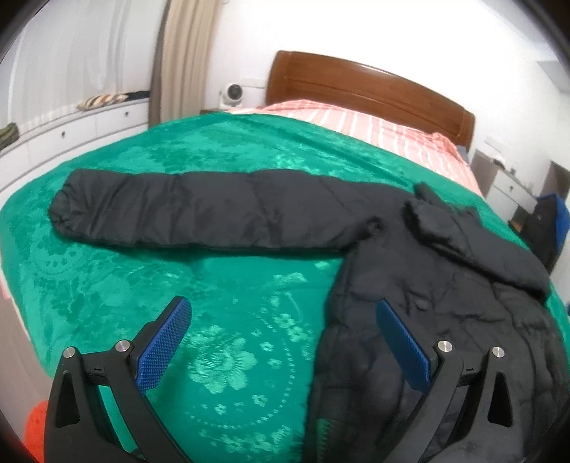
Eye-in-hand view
[INFO] point (194,59) distance to camera: 1473 mm
[INFO] point (286,250) distance to camera: 212 mm
[INFO] point (322,340) distance to camera: 146 mm
